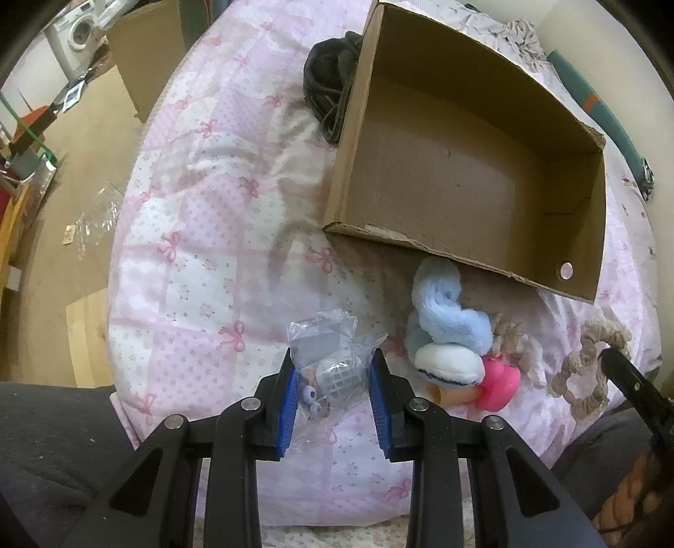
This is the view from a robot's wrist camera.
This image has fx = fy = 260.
Q: At what distance from the camera does the spot at pixel column 319, row 141 appear, in centimeters? Number only.
A: 23.2
Q: Is the gap between the camera and the spot at pixel column 496, row 223 smaller than 13 cm? True or false?
A: false
Q: What's the depth to the spot at pixel column 280, row 81, in centimeters? Number only.
A: 24.0
Q: How far does the camera sit from the spot at pixel column 461, row 444, in centimeters? Number only.
A: 6.1
Q: Compute the norm of the vector from the spot at pixel column 461, row 444 to the spot at pixel column 280, row 81. I need it in centimeters. Number only.
A: 36.3
Q: Is it the spot at pixel column 211, row 168 or the spot at pixel column 331, row 496 that's farther from the camera?
A: spot at pixel column 211, row 168
Q: Estimate the camera's range to the spot at pixel column 313, row 492. I need it in centimeters. Number only.
A: 14.6
